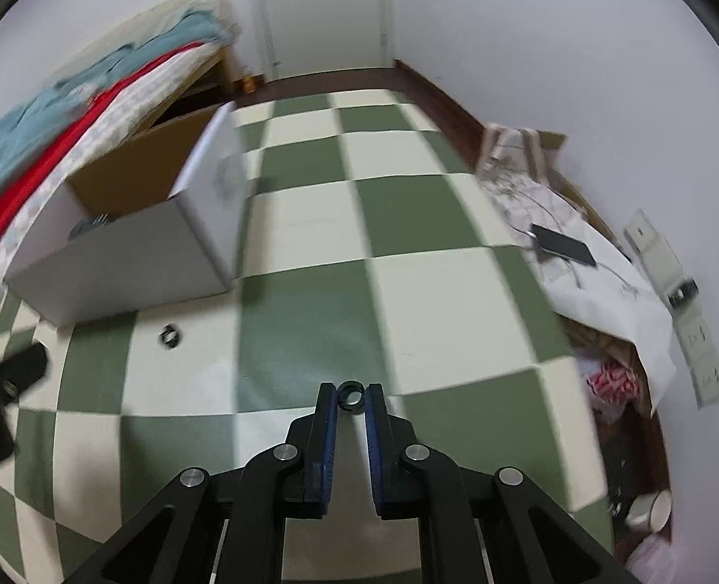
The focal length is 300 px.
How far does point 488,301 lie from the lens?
0.153 m

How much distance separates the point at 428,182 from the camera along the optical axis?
212 mm

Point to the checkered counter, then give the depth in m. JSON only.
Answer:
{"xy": [432, 301], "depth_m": 0.154}

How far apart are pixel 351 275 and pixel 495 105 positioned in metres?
1.137

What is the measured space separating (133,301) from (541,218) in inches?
26.26

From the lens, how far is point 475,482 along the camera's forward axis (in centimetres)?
5.9

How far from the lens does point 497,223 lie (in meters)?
0.187

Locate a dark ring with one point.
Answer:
(351, 396)

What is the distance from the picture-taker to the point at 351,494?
0.103m

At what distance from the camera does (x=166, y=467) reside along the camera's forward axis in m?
0.105

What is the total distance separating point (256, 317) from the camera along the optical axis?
15.1 centimetres

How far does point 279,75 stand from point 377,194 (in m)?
2.168

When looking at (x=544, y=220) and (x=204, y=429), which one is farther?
(x=544, y=220)

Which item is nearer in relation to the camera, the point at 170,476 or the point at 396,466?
the point at 396,466

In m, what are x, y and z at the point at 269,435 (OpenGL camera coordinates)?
(-0.039, -0.062, -0.117)

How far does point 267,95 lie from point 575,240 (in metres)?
1.792

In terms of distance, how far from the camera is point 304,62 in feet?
5.414

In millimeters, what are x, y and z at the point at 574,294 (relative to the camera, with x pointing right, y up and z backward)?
(348, 4, -403)

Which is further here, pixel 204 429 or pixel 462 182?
pixel 462 182
